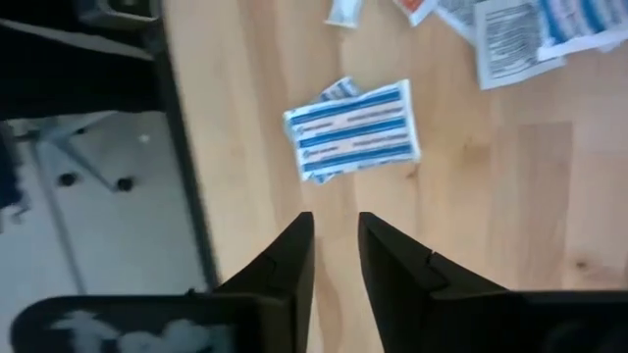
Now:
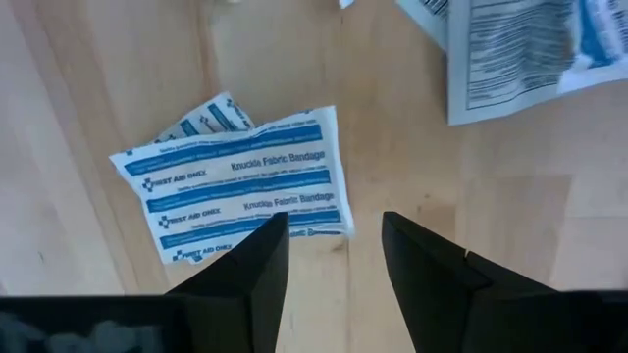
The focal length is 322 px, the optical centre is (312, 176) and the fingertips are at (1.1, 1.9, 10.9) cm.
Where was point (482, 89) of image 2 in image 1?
[499, 65]
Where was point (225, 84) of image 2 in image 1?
[347, 73]
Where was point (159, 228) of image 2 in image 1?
[303, 158]
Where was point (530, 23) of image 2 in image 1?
[523, 25]
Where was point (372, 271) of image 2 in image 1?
[433, 194]
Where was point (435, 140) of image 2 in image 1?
[472, 102]
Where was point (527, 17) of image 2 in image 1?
[520, 21]
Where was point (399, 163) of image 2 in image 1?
[450, 116]
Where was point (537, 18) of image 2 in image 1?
[526, 21]
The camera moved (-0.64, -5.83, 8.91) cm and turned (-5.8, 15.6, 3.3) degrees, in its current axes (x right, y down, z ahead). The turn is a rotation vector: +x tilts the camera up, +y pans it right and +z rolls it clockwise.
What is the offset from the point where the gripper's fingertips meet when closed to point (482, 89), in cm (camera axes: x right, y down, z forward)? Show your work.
In image 1: (499, 65)
Lens distortion: small
Corrected for the turn = (499, 65) rotated by (5.8, -15.6, -3.3) degrees = (394, 34)
Shift in x = 394 - 482 = -88 px
Pixels from centre = 394 - 312 = 82 px
Depth = (focal length × move right - pixels from centre × move ahead) / shift = (322 × (-0.64) - 82 × 8.91) / (-88) = (-206.08 - 730.62) / (-88) = -936.7 / (-88) = 10.6 cm
Right of the camera = (x - centre x) × depth / focal length = (482 - 312) × 10.6 / 322 = 5.6 cm
Down from the camera = (y - centre y) × depth / focal length = (89 - 176) × 10.6 / 322 = -2.9 cm
From the fingertips = (right, down, depth) - fingertips = (5.6, -2.9, 10.6) - (1.1, 1.9, 10.9) = (4.5, -4.8, -0.3) cm
Would the fingertips close on that exact spot? no
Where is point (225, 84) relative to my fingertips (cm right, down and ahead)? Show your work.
In image 1: (347, 73)
Lens distortion: small
Corrected for the turn = (347, 73) rotated by (5.8, -15.6, -3.3) degrees = (251, 35)
Shift in y = 35 - 84 = -49 px
Pixels from centre = 35 - 176 = -141 px
Depth = (focal length × move down - pixels from centre × move ahead) / shift = (322 × (-5.83) - (-141) × 8.91) / (-49) = (-1877.26 - (-1256.31)) / (-49) = -620.95 / (-49) = 12.7 cm
Right of the camera = (x - centre x) × depth / focal length = (225 - 312) × 12.7 / 322 = -3.4 cm
Down from the camera = (y - centre y) × depth / focal length = (84 - 176) × 12.7 / 322 = -3.6 cm
From the fingertips = (right, down, depth) - fingertips = (-3.4, -3.6, 12.7) - (1.1, 1.9, 10.9) = (-4.5, -5.5, 1.8) cm
Would the fingertips close on that exact spot? no
